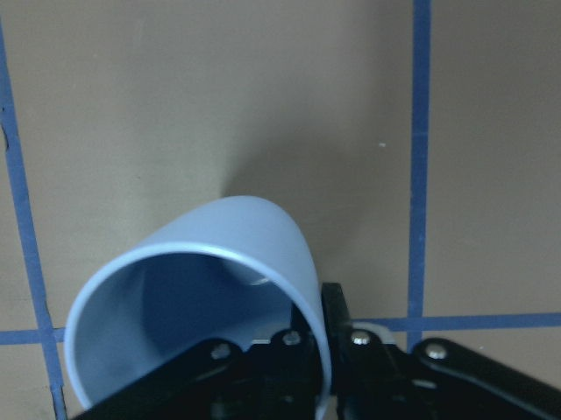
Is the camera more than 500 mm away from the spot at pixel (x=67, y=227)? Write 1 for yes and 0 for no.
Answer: 0
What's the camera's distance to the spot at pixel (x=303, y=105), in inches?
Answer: 9.2
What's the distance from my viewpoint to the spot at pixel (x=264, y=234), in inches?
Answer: 6.1
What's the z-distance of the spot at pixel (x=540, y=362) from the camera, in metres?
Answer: 0.266
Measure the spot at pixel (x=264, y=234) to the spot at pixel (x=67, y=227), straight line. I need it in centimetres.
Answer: 15.7
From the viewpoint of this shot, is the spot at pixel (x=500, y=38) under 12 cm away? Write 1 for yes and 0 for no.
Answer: 0
